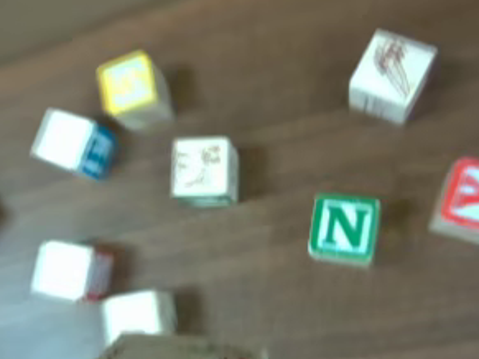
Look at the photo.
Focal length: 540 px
If a plate must go to the left of both the green cube at pixel 344,229 and the large white cube at pixel 73,265 in the image, which one must it go beside, the green cube at pixel 344,229 or the large white cube at pixel 73,265? The large white cube
Starting at the large white cube at pixel 73,265 and applying the offset to the green cube at pixel 344,229 twice, on which side of the green cube at pixel 344,229 do you land, left or right? Right
